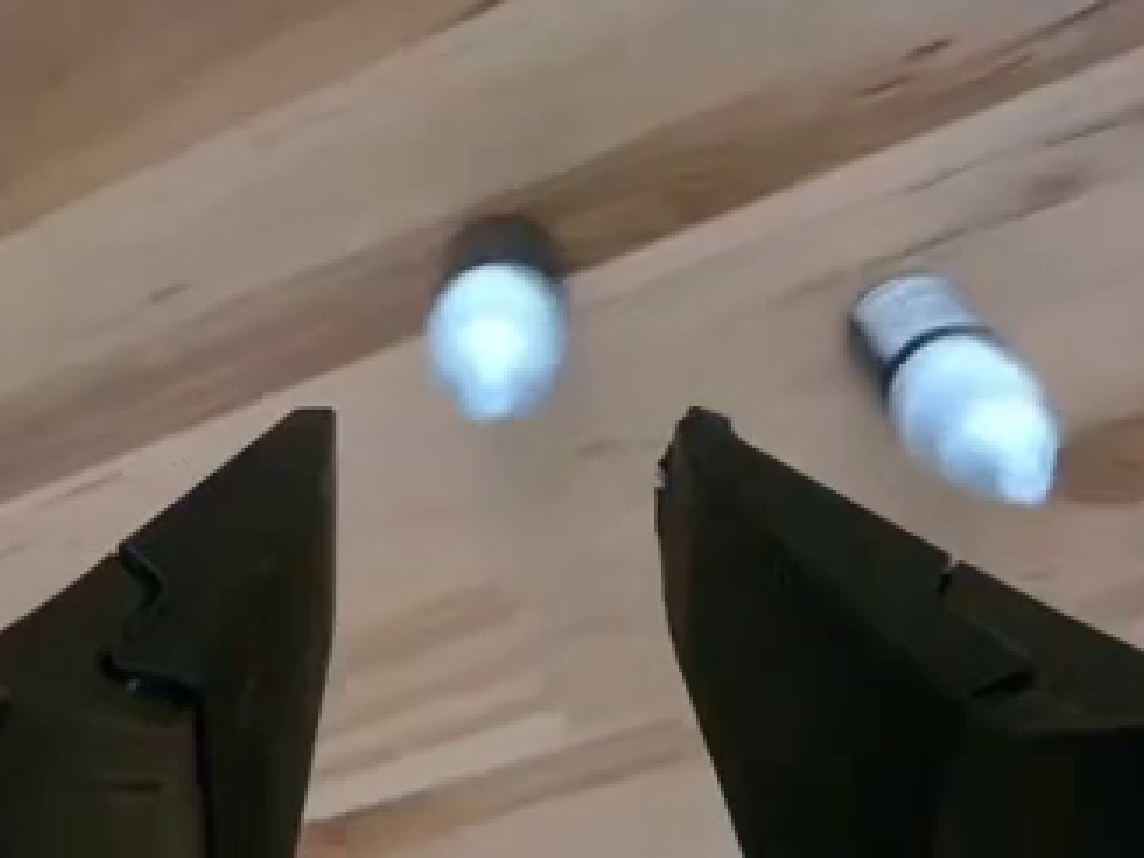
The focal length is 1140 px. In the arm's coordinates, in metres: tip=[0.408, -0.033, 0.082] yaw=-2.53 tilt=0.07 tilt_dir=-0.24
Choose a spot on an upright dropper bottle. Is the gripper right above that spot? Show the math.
Upright dropper bottle: pixel (495, 330)
Spot straight below the gripper: (505, 332)
Error right in the picture ~ -0.001 m
Error up in the picture ~ 0.000 m
Picture right, in the arm's axes = (cos(yaw), sin(yaw)) = (cos(-2.53), sin(-2.53)) = (-0.819, -0.574)
Picture up, in the arm's axes = (-sin(yaw), cos(yaw)) = (0.574, -0.819)
Move = error right * picture right + error up * picture up = -0.001 * (-0.819, -0.574) + 0.000 * (0.574, -0.819) = (0.001, 0.001) m
Goal = tip + move = (0.408, -0.033) + (0.001, 0.001) = (0.409, -0.032) m
Distance to move = sqrt(0.001**2 + 0.001**2) = 0.001 m
Lined up (within 0.02 m)? 0.001 < 0.02, so yes
